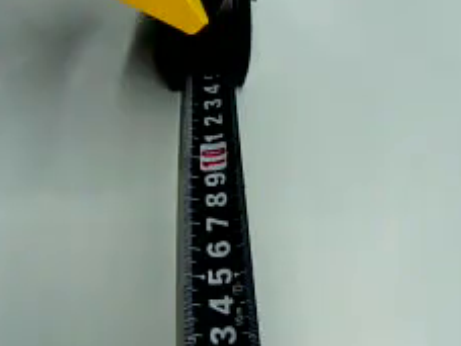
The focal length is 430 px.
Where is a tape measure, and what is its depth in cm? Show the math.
Position in the image: (215, 272)
Endpoints: (181, 259), (249, 253)
Apparent span = √((249 - 181)² + (259 - 253)²) = 68 px
Real span ≈ 2.3 cm
Depth = focal length × real span / apparent span = 430 × 2.3 / 68 = 14.5 cm
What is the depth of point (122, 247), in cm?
16.2
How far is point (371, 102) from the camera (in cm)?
19.5
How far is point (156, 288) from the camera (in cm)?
15.2
